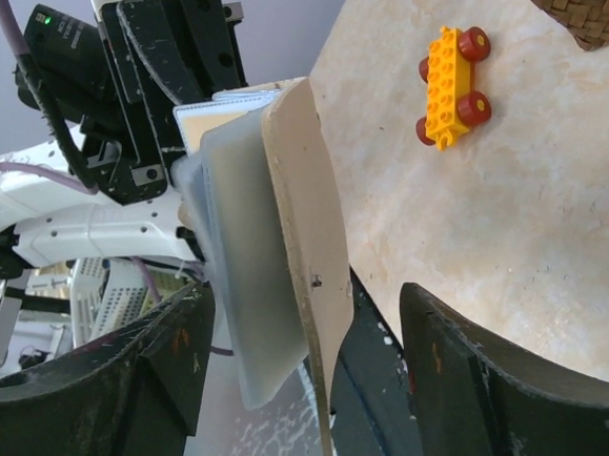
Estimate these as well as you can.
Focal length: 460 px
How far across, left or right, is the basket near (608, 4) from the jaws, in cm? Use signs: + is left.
-17.6
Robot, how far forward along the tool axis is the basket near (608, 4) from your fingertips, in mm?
189
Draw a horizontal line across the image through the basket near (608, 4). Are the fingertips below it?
yes
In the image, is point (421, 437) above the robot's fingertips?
no
